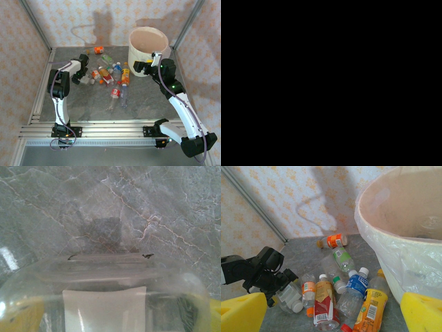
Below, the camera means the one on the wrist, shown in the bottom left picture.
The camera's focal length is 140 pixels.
So how far away from us is pixel (x=171, y=255) in this picture? (Unit: millimetres) 103mm or so.
How far off is pixel (x=198, y=218) from whoever took this picture? (Unit: millimetres) Roughly 102mm.
Measure the straight-line distance from pixel (x=166, y=229) to pixel (x=126, y=242). (Unit: millimetres) Looks like 31mm.
